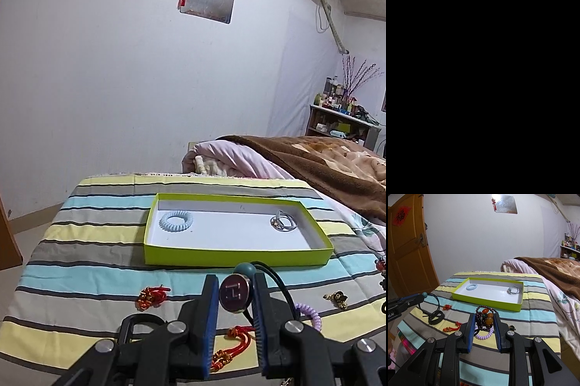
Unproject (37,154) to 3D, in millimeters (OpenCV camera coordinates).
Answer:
(-846, -227, 1079)

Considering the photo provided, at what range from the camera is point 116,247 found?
1.095ft

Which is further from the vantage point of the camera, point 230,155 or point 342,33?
point 342,33

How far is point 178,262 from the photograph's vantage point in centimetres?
30.4

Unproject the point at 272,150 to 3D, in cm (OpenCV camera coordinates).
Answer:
(29.1, -16.4, 84.8)

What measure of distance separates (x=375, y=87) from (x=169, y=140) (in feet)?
7.522

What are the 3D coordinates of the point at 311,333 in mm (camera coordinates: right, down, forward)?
(37, 45, 60)

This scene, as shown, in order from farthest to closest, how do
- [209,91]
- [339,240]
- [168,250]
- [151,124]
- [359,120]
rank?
[359,120] → [209,91] → [151,124] → [339,240] → [168,250]

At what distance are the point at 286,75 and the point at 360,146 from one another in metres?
0.893

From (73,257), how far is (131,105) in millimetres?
1152

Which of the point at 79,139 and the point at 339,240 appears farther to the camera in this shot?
the point at 79,139

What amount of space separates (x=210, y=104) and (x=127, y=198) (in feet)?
4.202

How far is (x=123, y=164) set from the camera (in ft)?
4.610

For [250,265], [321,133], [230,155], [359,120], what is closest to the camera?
[250,265]

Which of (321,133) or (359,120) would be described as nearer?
(359,120)

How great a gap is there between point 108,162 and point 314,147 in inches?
44.11

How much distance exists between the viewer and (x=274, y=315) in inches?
2.98

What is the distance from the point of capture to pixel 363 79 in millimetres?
1951

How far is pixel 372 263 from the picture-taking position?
315mm

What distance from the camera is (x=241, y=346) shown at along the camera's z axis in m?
0.203

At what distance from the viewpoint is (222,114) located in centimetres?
166.1

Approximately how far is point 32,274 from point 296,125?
8.098ft

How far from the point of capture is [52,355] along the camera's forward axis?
172mm
